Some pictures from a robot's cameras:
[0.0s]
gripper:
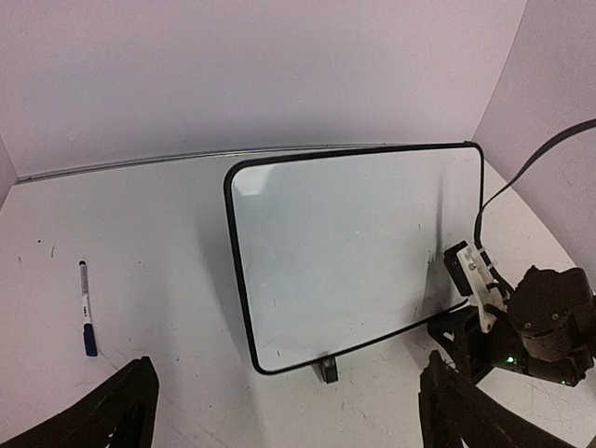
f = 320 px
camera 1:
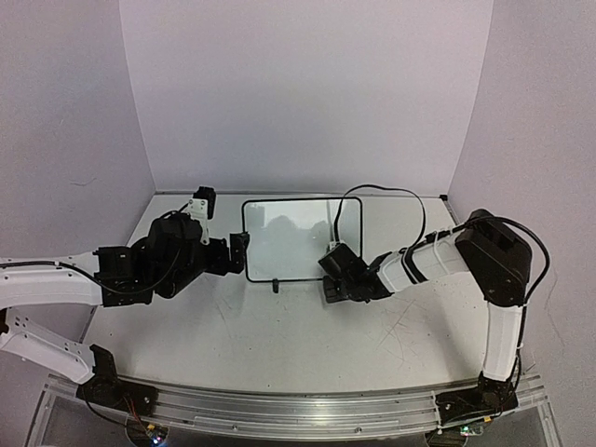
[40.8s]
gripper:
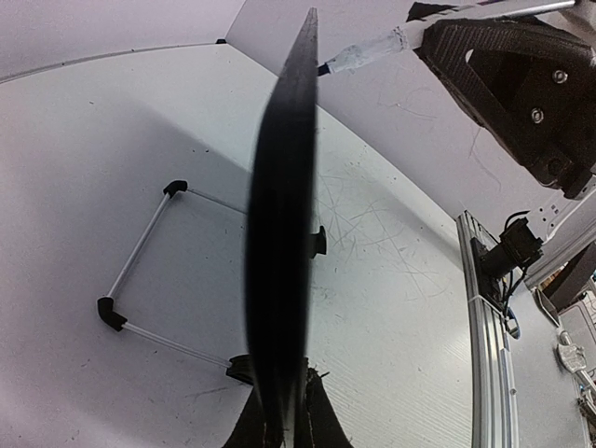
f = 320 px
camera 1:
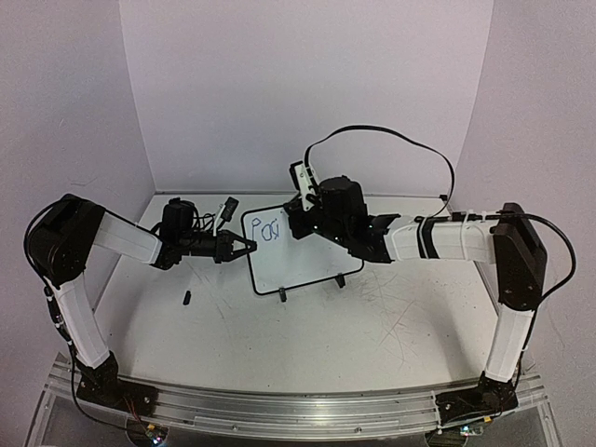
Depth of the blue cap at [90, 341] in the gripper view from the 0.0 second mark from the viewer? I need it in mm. 302
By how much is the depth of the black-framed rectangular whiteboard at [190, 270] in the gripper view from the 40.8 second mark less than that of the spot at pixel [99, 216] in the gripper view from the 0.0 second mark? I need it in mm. 192
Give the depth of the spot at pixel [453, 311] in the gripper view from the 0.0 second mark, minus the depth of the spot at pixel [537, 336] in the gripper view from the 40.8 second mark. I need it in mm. -197
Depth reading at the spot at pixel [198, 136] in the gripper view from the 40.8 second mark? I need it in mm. 383
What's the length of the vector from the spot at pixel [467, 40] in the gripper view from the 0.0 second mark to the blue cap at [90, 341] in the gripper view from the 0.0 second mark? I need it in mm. 871
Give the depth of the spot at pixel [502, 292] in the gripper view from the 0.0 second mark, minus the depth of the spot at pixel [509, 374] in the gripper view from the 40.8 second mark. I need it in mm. -110
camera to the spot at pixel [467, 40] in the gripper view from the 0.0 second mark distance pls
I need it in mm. 559
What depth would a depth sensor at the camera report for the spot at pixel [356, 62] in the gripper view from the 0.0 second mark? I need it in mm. 558
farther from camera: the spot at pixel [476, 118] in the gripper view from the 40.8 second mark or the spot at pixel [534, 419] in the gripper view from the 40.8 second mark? spot at pixel [534, 419] in the gripper view from the 40.8 second mark
